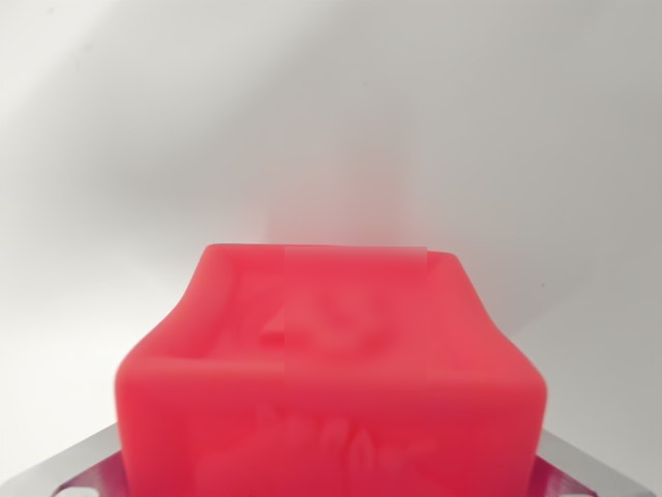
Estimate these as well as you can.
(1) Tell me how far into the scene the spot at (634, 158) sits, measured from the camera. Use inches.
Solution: About 5.0in
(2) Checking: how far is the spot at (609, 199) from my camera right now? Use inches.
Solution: About 5.1in
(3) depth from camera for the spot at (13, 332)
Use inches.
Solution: About 5.5in
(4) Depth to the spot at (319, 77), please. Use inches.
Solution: About 4.8in
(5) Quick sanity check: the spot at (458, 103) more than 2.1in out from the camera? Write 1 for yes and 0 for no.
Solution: 1
